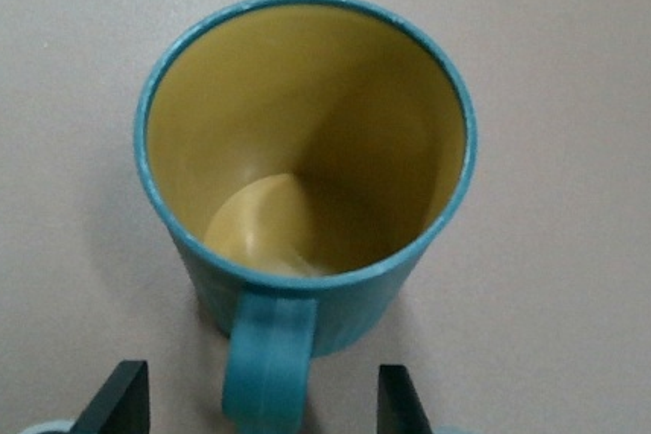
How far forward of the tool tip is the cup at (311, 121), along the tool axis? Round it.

Around 6cm

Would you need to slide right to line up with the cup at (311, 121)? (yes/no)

Yes

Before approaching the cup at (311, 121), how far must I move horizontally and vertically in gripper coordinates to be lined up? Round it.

Right: 1cm, up: 8cm

